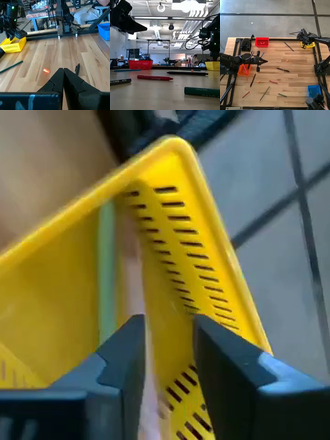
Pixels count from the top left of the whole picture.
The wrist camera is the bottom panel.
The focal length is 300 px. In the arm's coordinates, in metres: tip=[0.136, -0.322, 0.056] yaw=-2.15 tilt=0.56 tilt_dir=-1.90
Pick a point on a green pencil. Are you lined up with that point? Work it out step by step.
Green pencil: pixel (107, 261)
Where the gripper would land: (104, 288)
Error right in the image: about 0.002 m
Error up in the image: about 0.013 m
Image right, in the arm's axes = (cos(yaw), sin(yaw)) = (cos(-2.15), sin(-2.15)) = (-0.547, -0.837)
Image up, in the arm's axes = (-sin(yaw), cos(yaw)) = (0.837, -0.547)
Move = error right * image right + error up * image up = 0.002 * (-0.547, -0.837) + 0.013 * (0.837, -0.547) = (0.010, -0.009) m
Target = tip + move = (0.136, -0.322) + (0.010, -0.009) = (0.146, -0.331) m
Length of the move = sqrt(0.010^2 + (-0.009)^2) = 0.013 m
Lined up (within 0.02 m)? 0.013 < 0.02, so yes
